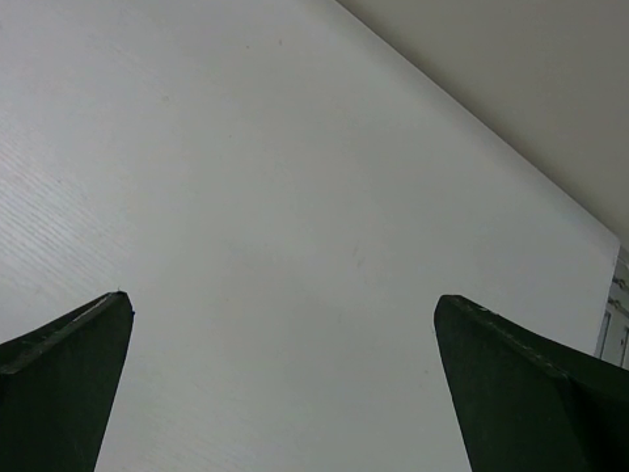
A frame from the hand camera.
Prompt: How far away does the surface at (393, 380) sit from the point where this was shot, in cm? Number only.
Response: 42.7

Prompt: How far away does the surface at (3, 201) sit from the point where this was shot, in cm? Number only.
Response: 33.7

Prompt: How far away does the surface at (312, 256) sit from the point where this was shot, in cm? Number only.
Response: 42.8

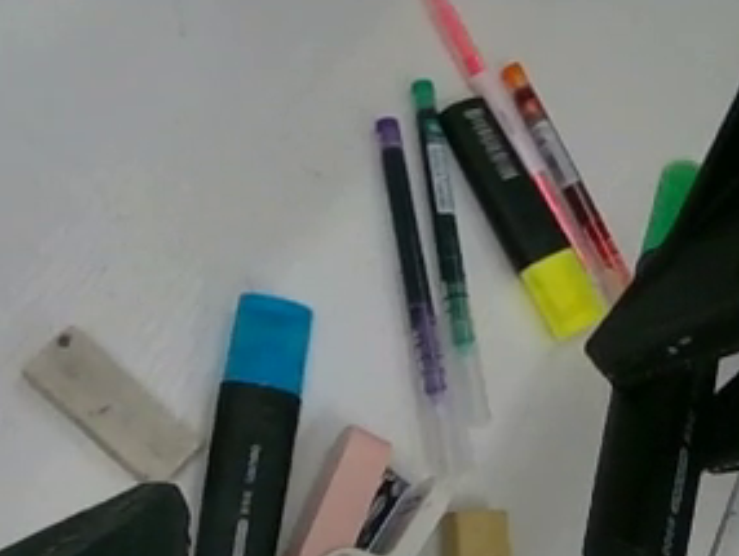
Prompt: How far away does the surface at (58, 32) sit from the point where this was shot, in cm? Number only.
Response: 36.7

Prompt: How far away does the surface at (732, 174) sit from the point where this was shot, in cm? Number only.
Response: 18.4

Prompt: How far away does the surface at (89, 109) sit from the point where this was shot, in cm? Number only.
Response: 36.1

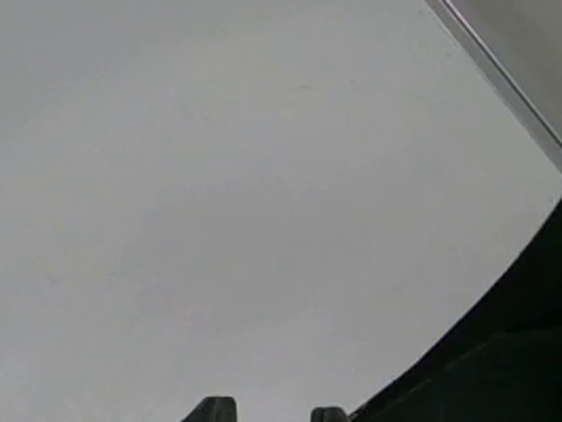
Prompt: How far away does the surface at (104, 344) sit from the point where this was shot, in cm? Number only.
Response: 39.5

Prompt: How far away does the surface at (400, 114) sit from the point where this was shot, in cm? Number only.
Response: 59.5

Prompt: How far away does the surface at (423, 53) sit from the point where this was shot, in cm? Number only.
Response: 64.7

